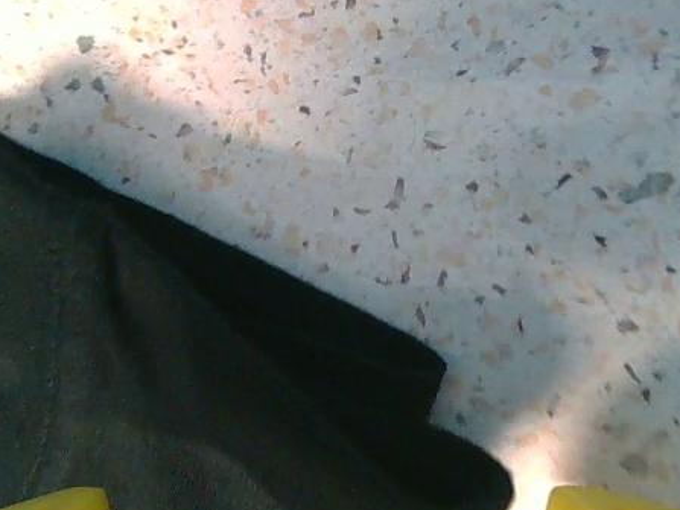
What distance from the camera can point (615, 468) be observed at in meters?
0.096

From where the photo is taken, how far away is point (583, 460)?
3.86 inches

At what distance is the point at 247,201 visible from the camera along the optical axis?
11.4 centimetres

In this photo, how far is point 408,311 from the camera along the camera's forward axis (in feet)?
0.346

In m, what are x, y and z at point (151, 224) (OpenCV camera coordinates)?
(-0.038, -0.006, 0.120)

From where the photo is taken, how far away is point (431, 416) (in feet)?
0.357

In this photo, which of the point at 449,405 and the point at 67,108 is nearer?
the point at 449,405

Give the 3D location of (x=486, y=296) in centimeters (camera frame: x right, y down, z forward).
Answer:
(2.4, 0.7, 10.1)

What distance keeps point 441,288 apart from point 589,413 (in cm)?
3.1

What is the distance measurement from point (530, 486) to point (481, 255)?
0.135 ft

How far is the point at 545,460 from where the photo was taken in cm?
10.0

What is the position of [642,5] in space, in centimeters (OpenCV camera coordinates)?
(4.3, -3.6, 8.9)

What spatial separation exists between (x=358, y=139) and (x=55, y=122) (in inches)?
2.70

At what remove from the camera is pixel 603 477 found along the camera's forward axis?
0.097 m

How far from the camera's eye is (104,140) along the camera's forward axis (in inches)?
4.86

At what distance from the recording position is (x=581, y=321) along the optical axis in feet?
0.315

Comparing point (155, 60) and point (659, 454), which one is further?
point (155, 60)

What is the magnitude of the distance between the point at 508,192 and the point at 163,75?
2.73 inches

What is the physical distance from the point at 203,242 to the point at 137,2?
4.8cm
